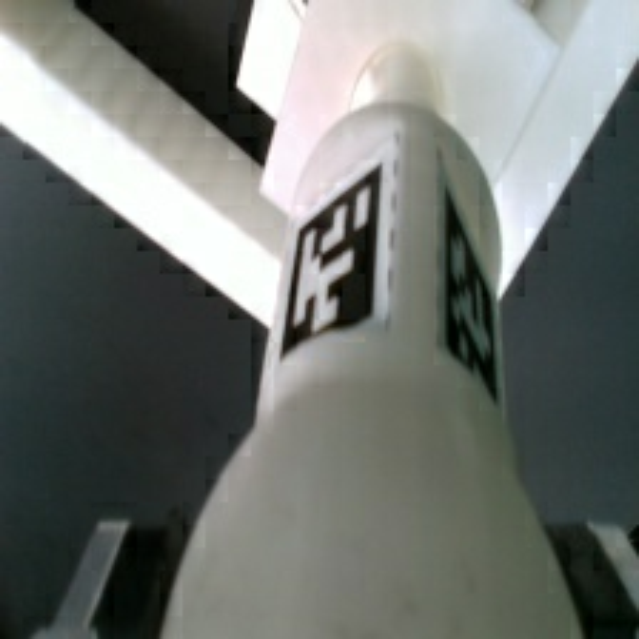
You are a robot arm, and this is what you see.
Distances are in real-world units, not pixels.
The segment joining the spot at <412, 338> and the spot at <514, 532> has a length of 2.2 cm.
As the crow flies, the spot at <571, 212> to the spot at <383, 249> is 14.3 cm.
Relative to the camera, the spot at <383, 249> sits at a depth of 8.2 cm.
Between the spot at <514, 532> and the spot at <249, 64>, the one closer to the camera is the spot at <514, 532>.
The camera depth at the spot at <412, 338> is 7.4 cm.
The camera's distance to the spot at <534, 289> comes out to 20.4 cm.
